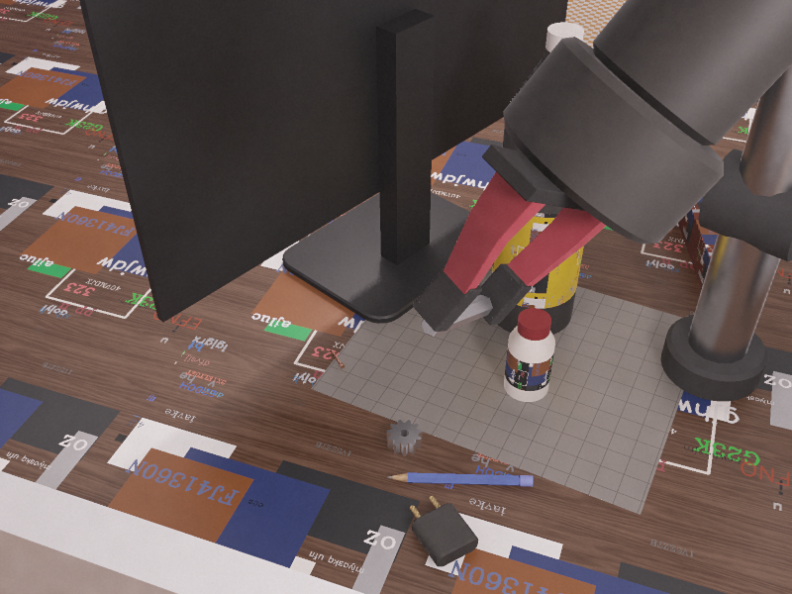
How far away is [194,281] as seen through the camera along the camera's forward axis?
77.8cm

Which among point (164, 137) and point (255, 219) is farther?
point (255, 219)

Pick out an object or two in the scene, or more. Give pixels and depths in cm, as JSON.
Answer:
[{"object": "bottle", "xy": [530, 356], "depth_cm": 78.6}, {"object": "plug", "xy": [444, 533], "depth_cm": 69.5}]

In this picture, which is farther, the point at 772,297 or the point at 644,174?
the point at 772,297

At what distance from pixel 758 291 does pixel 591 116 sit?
527 millimetres

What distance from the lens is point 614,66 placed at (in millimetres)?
304

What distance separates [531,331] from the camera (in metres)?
0.78

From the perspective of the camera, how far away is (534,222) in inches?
31.52

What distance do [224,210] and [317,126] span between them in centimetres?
12.1

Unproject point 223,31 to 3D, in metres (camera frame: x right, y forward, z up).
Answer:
(-0.135, 0.678, 0.208)

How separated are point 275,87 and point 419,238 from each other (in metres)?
0.29

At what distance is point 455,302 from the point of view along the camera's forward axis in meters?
0.34

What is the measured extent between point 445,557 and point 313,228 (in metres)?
0.35

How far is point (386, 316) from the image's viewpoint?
904mm

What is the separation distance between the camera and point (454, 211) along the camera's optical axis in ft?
3.43

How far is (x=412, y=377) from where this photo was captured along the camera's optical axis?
0.85 meters

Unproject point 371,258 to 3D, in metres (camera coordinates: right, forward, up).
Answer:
(-0.027, 0.977, 0.043)
